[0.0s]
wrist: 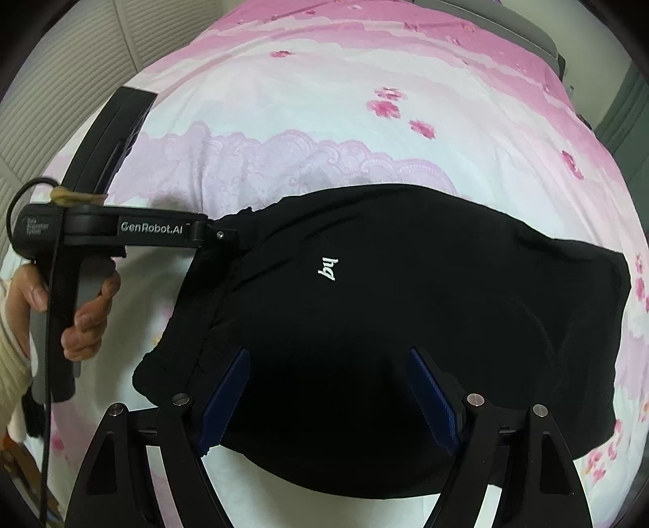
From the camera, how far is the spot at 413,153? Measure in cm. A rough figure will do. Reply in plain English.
Roughly 22 cm.
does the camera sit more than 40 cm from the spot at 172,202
no
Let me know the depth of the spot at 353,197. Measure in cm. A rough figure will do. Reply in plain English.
The depth is 18 cm.
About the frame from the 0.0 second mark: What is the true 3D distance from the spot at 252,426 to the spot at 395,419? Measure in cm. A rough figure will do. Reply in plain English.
9 cm or so.
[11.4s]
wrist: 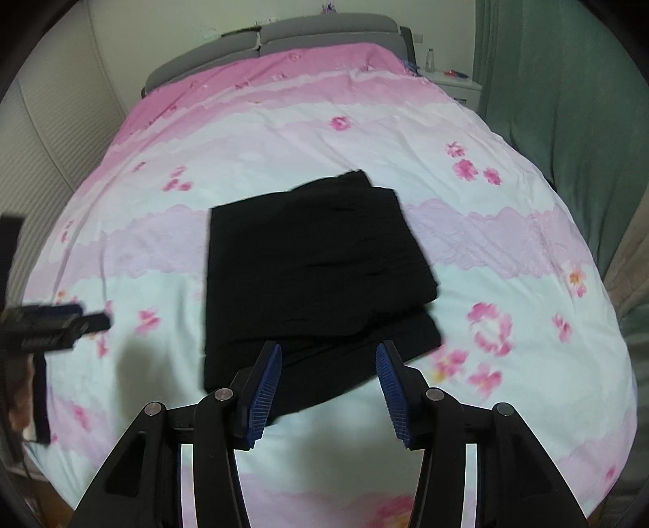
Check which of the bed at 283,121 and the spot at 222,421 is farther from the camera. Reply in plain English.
The bed at 283,121 is more distant.
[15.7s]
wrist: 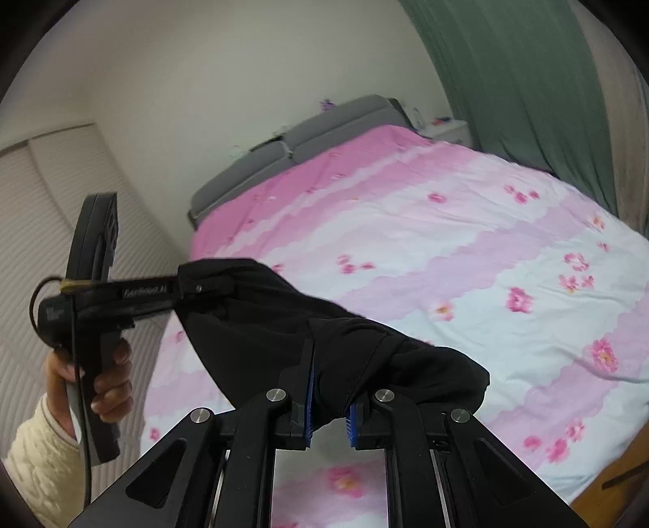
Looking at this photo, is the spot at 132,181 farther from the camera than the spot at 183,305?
yes
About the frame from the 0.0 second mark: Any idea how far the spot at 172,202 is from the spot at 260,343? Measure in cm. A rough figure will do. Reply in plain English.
Around 18 cm, point to point.
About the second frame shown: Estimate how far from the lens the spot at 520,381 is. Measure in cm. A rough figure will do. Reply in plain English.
20 cm from the camera.
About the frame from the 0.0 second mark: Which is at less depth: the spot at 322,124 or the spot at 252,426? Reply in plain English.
The spot at 252,426.
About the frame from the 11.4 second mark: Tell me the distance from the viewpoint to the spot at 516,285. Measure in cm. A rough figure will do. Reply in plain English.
It's roughly 26 cm from the lens.
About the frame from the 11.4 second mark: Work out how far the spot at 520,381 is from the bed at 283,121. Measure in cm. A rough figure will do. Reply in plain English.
66 cm
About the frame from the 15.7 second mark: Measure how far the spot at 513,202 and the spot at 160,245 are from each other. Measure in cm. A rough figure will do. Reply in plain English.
approx 244 cm
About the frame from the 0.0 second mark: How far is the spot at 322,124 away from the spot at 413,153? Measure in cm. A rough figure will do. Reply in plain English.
Best guess: 10 cm.
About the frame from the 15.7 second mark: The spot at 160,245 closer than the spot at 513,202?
no
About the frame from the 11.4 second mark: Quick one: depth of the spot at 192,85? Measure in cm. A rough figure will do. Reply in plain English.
Depth: 85 cm.
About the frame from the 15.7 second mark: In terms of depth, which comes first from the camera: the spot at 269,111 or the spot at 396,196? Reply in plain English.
Going with the spot at 396,196.
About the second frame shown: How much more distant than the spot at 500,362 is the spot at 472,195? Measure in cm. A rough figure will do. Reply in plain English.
by 12 cm
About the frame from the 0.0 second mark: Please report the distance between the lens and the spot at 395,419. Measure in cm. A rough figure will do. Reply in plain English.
Looks like 14 cm.
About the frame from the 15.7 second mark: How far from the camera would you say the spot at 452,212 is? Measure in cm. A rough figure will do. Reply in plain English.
64 cm, roughly.
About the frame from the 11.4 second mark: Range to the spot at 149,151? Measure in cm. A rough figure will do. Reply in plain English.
I'd estimate 58 cm.
